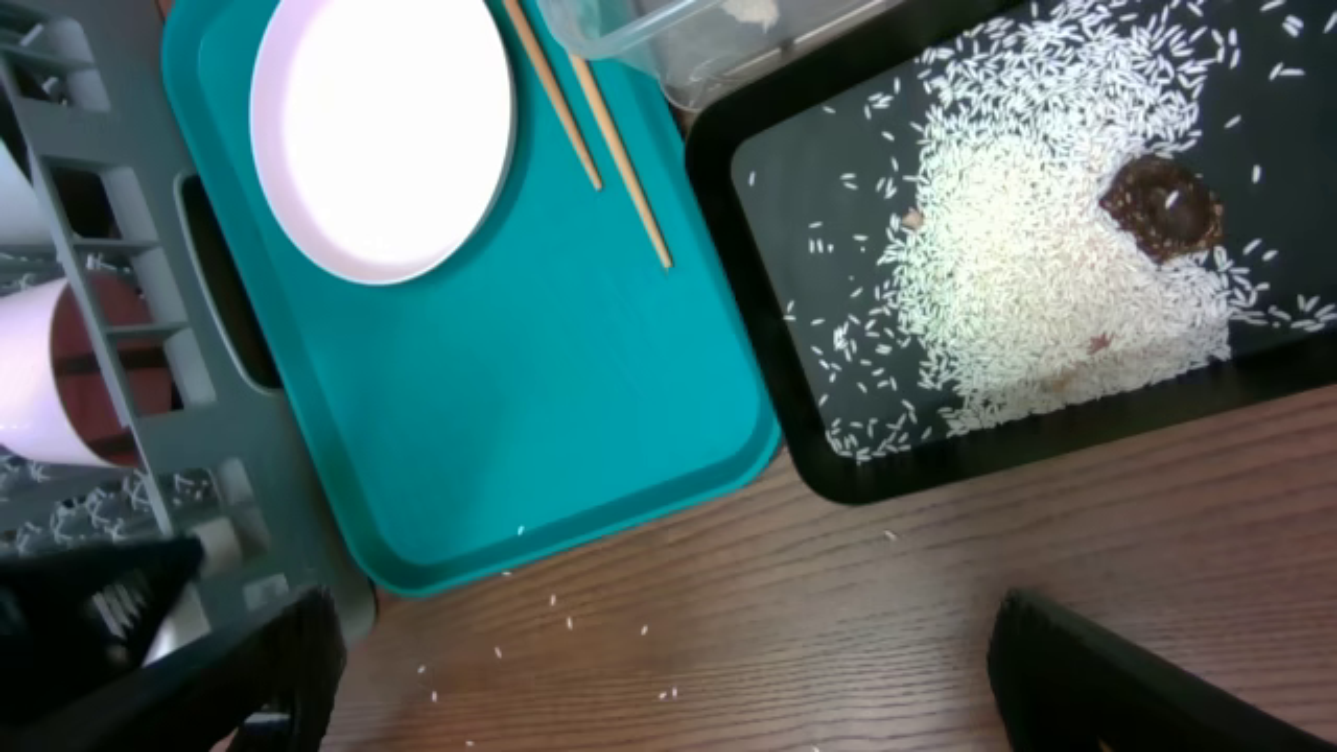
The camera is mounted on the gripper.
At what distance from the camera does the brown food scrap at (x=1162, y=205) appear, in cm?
~25.6 centimetres
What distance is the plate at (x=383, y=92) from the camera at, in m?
~0.394 metres
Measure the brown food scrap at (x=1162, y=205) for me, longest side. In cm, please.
~4.4 centimetres
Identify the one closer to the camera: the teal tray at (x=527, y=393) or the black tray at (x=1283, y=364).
the black tray
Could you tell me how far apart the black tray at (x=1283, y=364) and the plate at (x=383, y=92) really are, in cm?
~45.3 centimetres
